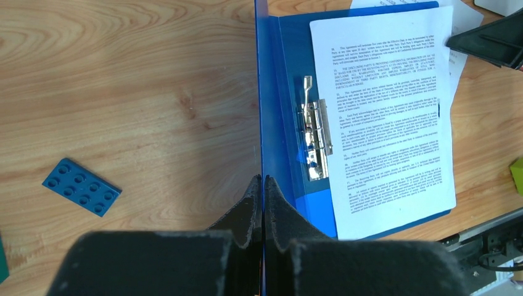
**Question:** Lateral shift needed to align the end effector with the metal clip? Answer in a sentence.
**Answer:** The horizontal offset in the image from the tool tip to the metal clip is 2.5 inches right.

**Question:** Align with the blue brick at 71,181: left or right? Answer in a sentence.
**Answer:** To line up with the blue brick at 71,181, the gripper must shift left.

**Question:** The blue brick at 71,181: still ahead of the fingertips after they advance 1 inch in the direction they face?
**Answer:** Yes

